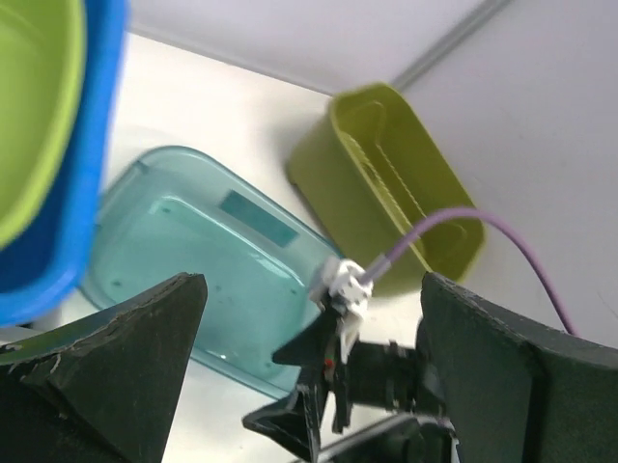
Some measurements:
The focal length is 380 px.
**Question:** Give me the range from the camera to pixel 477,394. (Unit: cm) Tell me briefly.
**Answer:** Along the camera's viewing axis, pixel 477,394 is 9.7 cm out.

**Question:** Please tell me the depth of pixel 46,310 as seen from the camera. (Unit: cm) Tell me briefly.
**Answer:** From the viewpoint of this photo, pixel 46,310 is 21.8 cm away.

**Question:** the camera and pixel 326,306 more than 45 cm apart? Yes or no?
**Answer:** No.

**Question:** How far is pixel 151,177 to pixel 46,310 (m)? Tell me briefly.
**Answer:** Taking depth into account, pixel 151,177 and pixel 46,310 are 0.321 m apart.

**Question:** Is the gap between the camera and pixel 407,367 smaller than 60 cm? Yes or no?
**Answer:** Yes.

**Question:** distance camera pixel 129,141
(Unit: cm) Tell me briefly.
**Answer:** The camera sees pixel 129,141 at a depth of 55.2 cm.

